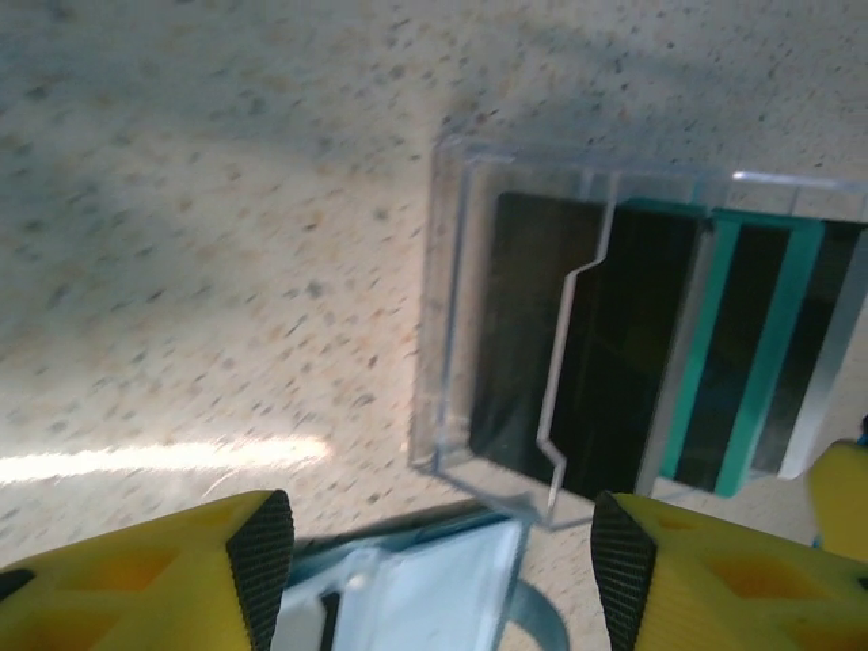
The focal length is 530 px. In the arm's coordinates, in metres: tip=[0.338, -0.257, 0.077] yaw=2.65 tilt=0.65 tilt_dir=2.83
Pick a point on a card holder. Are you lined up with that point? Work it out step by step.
Card holder: pixel (422, 597)
Where the gripper would land if lowered straight down: (299, 383)
Gap right in the image ≈ 0.033 m
Gap up in the image ≈ -0.091 m
Image right, in the arm's axes = (cos(yaw), sin(yaw)) = (cos(2.65), sin(2.65)) = (-0.882, 0.472)
Image up, in the arm's axes = (-sin(yaw), cos(yaw)) = (-0.472, -0.882)
Move = gap right × image right + gap up × image up = 0.033 × (-0.882, 0.472) + (-0.091) × (-0.472, -0.882) = (0.014, 0.096) m
Goal = tip + move = (0.338, -0.257) + (0.014, 0.096) = (0.352, -0.161) m
Distance to move = √(0.014² + 0.096²) = 0.097 m
Lined up (within 0.02 m)? 0.097 ≥ 0.02, so no
